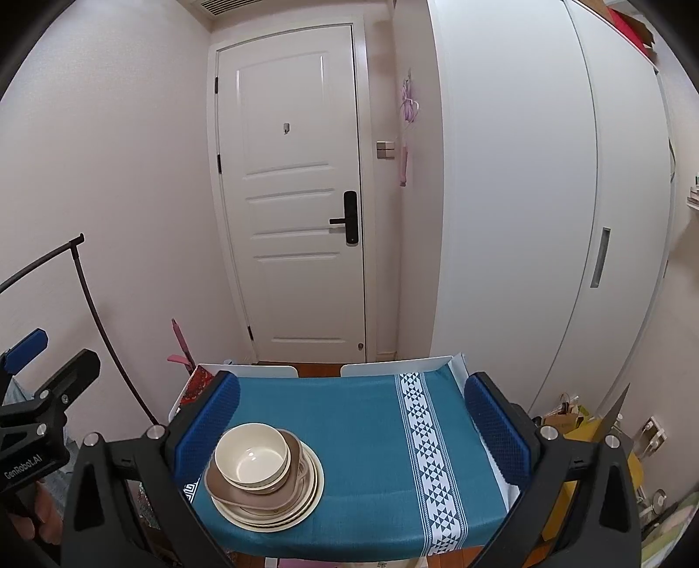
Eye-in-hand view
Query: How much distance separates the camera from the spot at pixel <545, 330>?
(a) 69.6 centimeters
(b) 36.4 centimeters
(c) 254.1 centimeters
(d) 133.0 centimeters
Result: (a) 69.6 centimeters
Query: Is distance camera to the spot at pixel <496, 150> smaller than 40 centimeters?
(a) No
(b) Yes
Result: (a) No
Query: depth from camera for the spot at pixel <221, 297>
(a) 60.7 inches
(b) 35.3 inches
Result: (a) 60.7 inches
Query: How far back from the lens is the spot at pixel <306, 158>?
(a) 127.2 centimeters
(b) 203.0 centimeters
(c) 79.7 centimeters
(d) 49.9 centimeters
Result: (a) 127.2 centimeters
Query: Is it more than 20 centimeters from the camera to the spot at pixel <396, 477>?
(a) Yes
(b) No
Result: (a) Yes
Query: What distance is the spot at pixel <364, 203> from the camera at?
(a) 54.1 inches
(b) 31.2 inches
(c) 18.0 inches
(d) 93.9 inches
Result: (a) 54.1 inches
